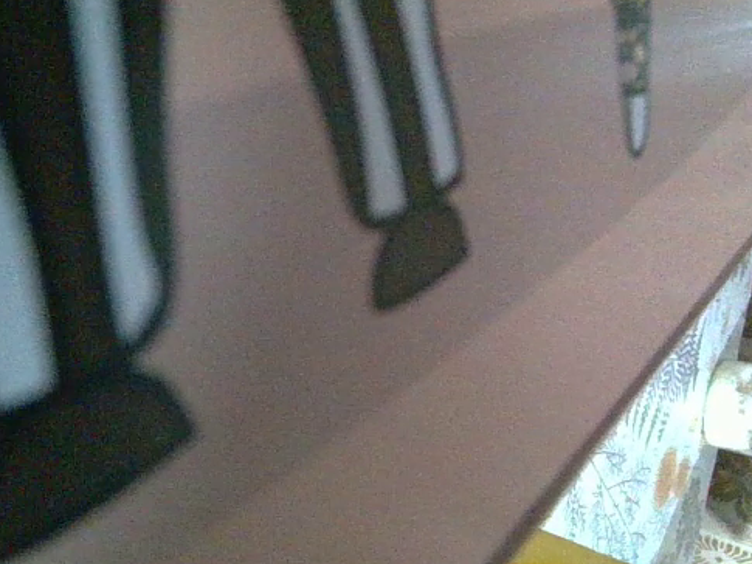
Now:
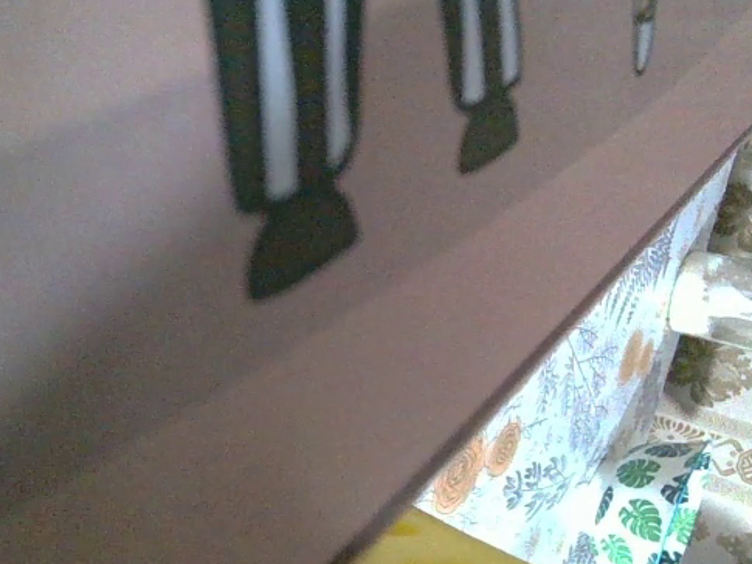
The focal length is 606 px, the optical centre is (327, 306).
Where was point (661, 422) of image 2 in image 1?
[707, 541]
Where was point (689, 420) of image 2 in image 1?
[738, 541]
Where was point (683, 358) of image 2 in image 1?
[724, 471]
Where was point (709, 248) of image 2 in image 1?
[740, 356]
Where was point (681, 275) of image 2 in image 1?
[713, 386]
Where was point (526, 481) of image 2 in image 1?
out of view
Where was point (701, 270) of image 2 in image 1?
[734, 381]
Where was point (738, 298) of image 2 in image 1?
out of view
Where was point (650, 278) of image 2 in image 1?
[679, 391]
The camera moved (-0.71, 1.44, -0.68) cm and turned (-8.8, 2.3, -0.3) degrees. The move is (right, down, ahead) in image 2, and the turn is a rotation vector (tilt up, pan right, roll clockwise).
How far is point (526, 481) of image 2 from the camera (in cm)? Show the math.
In image 1: out of view, so can't triangulate
Depth ≈ 31.1 cm
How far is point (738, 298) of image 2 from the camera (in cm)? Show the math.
In image 1: out of view, so can't triangulate
Depth ≈ 42.2 cm
